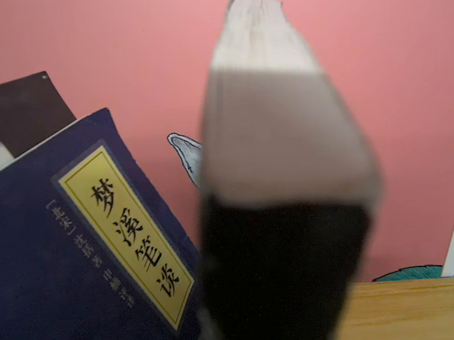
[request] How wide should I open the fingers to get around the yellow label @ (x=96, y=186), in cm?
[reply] 2.6
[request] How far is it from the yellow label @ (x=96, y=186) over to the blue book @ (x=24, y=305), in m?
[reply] 0.052
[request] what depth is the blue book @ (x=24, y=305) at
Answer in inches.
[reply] 4.1
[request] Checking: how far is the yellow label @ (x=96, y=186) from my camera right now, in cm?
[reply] 14.5
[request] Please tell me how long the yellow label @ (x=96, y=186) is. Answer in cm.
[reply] 8.5
